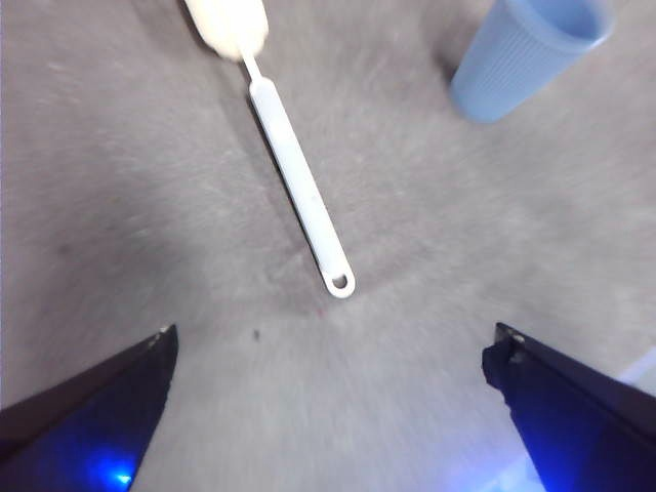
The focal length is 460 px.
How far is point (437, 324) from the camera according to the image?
1.060 feet

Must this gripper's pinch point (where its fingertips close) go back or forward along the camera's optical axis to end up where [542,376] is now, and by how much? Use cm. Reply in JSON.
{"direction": "back", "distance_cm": 3.0}

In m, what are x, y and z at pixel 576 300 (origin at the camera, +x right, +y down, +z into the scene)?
(0.187, 0.042, 0.363)

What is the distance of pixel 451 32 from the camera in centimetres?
44.0

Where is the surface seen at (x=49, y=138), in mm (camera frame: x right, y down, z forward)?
(-183, -69, 299)

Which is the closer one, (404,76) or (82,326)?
(82,326)

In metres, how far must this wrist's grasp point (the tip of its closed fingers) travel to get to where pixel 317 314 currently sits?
0.172

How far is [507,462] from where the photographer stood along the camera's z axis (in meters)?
0.300

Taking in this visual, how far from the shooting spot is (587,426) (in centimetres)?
8.9

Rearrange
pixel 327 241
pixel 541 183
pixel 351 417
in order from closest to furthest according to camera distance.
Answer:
pixel 351 417 → pixel 327 241 → pixel 541 183

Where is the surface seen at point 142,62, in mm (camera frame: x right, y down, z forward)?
(-139, -134, 338)

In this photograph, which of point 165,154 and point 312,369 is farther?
point 165,154

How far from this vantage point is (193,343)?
275 millimetres

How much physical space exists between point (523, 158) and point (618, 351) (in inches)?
6.76

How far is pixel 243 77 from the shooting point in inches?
14.05

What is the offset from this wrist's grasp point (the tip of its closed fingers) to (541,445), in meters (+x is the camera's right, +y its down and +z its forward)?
(0.046, 0.017, -0.028)

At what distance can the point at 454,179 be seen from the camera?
1.232 feet

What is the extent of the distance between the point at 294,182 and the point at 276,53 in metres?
0.129

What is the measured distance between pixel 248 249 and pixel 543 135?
0.289 metres

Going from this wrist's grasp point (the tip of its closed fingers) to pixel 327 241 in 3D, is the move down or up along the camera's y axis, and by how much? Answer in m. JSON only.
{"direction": "up", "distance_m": 0.030}

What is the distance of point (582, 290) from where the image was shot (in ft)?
1.208

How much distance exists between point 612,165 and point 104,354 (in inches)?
17.35

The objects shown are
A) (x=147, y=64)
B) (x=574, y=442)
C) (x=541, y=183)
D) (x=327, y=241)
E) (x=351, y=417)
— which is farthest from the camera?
(x=541, y=183)

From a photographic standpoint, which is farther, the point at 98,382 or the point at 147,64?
the point at 147,64

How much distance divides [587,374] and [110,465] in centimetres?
10.1

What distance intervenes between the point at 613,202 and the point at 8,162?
0.464 m

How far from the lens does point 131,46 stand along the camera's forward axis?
0.340m
